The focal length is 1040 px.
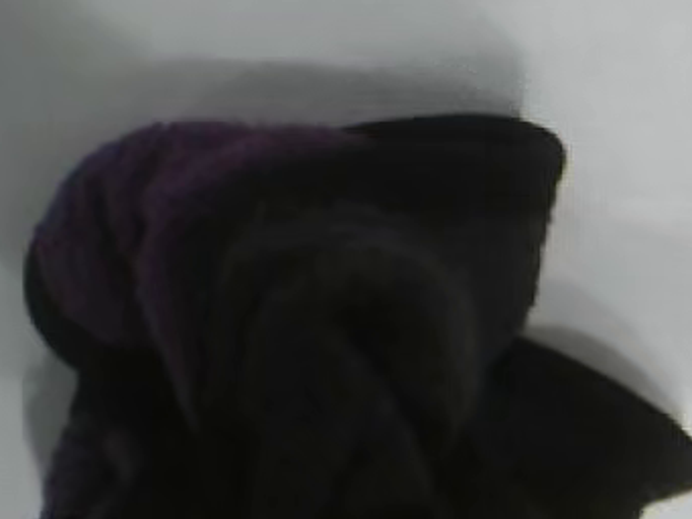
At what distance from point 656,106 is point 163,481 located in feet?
0.282

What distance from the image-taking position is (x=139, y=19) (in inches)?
5.31

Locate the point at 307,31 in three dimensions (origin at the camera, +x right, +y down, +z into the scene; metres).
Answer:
(-0.005, -0.030, 0.136)

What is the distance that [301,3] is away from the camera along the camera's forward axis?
0.135m

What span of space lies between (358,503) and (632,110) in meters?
0.079

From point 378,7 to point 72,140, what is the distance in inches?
1.79

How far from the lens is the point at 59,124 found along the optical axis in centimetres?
14.0

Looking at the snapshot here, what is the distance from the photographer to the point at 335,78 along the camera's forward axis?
139 mm

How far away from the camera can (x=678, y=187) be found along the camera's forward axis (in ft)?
0.482

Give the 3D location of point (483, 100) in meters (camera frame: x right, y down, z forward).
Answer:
(0.019, -0.022, 0.141)

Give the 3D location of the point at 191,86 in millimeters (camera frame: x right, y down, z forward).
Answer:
(-21, -23, 138)

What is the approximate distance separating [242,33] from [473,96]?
32 mm

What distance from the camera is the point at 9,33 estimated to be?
136 millimetres

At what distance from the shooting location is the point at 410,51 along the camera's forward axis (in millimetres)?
138

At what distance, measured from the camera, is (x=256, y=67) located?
13.8cm

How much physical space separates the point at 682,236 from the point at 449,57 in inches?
1.66

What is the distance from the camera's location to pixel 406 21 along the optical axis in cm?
13.7
